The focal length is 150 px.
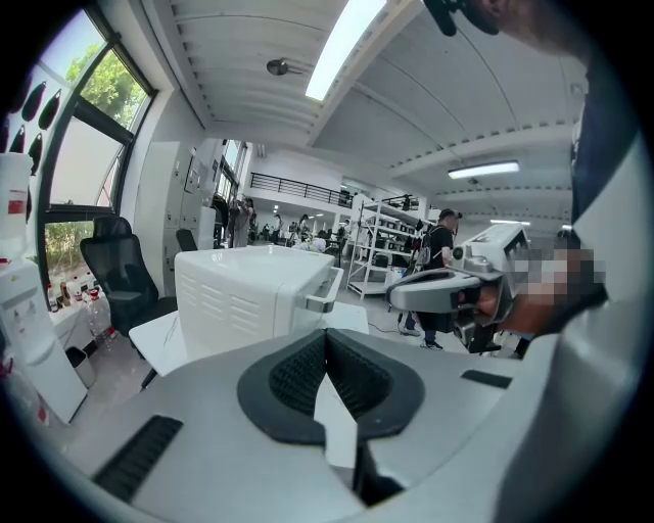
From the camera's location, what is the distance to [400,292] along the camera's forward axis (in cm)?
15.7

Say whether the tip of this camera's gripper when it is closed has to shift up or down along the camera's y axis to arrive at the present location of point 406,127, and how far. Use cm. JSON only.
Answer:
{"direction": "up", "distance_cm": 201.5}

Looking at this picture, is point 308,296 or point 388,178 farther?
point 388,178

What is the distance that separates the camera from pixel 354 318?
678mm

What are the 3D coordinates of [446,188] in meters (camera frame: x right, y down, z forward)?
(3.174, -1.818, 3.254)

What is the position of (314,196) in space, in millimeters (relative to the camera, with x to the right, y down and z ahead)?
(-365, -1955, 4756)

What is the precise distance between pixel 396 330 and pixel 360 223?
7.157 feet

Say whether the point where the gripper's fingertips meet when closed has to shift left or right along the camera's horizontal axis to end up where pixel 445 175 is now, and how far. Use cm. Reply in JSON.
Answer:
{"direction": "right", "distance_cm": 262.3}

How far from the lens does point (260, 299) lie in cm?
19.1

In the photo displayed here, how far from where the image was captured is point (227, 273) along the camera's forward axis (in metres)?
0.204

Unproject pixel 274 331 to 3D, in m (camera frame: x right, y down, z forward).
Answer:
(-0.070, 0.102, 0.194)

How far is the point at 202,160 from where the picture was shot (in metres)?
2.143

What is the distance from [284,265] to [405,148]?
321.4 cm

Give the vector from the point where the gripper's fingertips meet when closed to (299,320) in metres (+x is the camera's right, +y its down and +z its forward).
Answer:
(-0.046, 0.041, 0.108)

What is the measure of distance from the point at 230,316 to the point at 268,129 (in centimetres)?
317.0

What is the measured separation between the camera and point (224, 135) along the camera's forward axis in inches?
79.73

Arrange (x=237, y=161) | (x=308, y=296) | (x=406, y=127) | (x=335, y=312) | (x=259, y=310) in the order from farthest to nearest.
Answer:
1. (x=237, y=161)
2. (x=406, y=127)
3. (x=335, y=312)
4. (x=308, y=296)
5. (x=259, y=310)

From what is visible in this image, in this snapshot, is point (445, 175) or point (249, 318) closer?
point (249, 318)

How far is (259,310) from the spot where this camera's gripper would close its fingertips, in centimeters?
13.0

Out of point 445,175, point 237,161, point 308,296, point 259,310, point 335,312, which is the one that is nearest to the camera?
point 259,310

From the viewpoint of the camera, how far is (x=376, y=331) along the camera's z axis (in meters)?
1.893

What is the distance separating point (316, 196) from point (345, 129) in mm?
2738

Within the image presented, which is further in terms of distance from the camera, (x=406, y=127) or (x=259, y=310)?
(x=406, y=127)

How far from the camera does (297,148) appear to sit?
2.525 m

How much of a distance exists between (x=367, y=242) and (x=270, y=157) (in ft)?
14.190

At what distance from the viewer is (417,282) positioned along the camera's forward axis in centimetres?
17.3

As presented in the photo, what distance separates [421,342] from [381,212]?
249.5 centimetres
